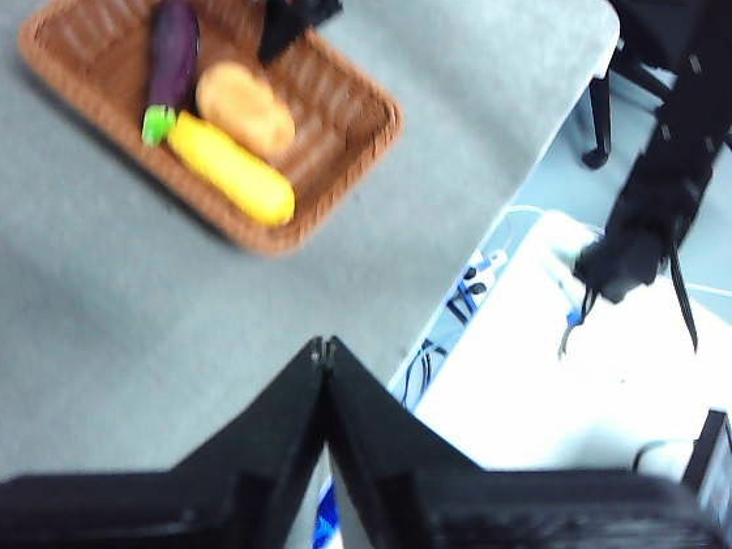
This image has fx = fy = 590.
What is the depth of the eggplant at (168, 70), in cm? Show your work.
Physical size ~ 3.9 cm
Opposite edges: (152, 69), (195, 73)
Apparent size = sqrt((195 - 152)**2 + (73 - 69)**2) = 43 px
Depth = focal length * physical size / apparent size = 590 * 3.9 / 43 = 53.5 cm
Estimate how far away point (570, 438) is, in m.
0.573
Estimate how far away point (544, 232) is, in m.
0.620
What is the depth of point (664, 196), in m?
0.539
